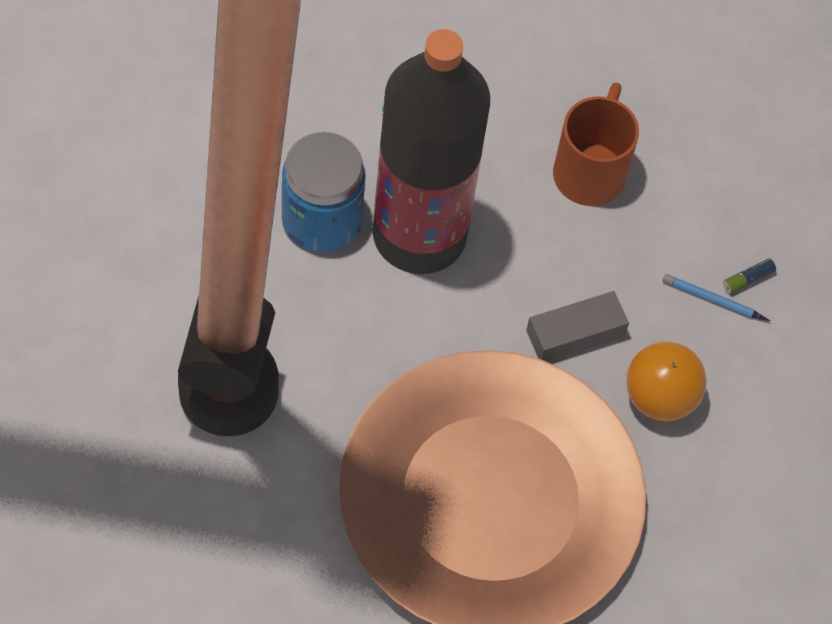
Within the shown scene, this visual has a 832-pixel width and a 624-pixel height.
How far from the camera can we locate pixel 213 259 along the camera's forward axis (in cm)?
163.8

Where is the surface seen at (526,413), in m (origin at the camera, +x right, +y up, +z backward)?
(0.097, -0.090, -1.909)

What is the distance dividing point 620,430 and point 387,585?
0.823 feet

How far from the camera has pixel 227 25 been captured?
135.5 cm

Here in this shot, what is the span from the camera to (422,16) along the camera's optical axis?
6.885 feet

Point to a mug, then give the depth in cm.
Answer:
(595,149), 203.8 cm

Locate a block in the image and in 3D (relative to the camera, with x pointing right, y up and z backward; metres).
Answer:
(577, 327), at (0.144, -0.013, -1.927)

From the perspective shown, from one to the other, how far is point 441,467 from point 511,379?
103mm

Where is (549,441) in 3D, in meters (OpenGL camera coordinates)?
(0.118, -0.114, -1.902)

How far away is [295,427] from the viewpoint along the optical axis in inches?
74.69

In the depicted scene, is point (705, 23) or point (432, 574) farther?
point (705, 23)

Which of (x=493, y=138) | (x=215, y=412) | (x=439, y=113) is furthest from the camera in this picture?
(x=493, y=138)

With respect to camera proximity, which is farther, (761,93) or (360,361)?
(761,93)

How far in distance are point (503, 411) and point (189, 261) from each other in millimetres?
318

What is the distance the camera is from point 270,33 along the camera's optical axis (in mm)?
1349

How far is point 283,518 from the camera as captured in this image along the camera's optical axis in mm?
1859

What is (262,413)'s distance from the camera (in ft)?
6.15

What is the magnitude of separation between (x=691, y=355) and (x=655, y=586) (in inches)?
8.01

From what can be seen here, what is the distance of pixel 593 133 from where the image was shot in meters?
2.02
